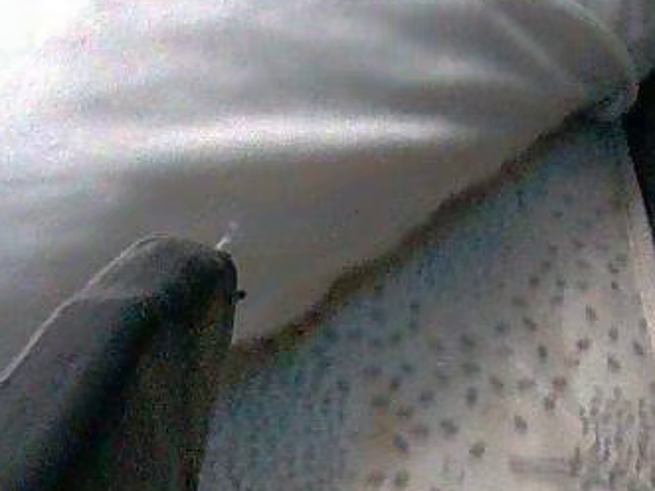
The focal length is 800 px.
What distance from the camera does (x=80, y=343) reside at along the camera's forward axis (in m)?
0.075

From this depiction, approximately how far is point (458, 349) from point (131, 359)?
0.311 metres

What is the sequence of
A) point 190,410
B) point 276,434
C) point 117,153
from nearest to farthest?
point 190,410
point 117,153
point 276,434

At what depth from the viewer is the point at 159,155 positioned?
0.232 metres

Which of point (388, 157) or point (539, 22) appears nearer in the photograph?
point (388, 157)

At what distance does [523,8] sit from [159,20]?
17.3 cm

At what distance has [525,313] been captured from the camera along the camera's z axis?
39.7cm

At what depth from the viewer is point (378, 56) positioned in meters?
0.295

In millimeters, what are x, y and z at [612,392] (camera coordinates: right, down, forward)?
(134, 70, 369)

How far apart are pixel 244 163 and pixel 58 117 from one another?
52mm

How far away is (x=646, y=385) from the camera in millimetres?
376

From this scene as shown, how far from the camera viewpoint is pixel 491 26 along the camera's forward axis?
1.103 ft

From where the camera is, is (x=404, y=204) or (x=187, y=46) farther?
(x=404, y=204)

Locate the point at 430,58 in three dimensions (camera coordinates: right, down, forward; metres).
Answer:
(0.040, -0.073, 0.312)

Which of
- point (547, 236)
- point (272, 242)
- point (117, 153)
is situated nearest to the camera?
point (117, 153)

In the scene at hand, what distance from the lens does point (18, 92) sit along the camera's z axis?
22.4 centimetres

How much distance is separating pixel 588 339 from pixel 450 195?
0.351 feet

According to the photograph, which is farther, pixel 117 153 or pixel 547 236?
pixel 547 236

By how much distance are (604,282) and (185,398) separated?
0.372m

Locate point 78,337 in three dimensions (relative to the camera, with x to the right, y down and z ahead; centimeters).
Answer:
(-2.2, 0.8, 7.5)

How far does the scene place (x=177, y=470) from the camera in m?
0.087

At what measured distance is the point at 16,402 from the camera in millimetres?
69

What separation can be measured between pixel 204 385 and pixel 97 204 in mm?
137
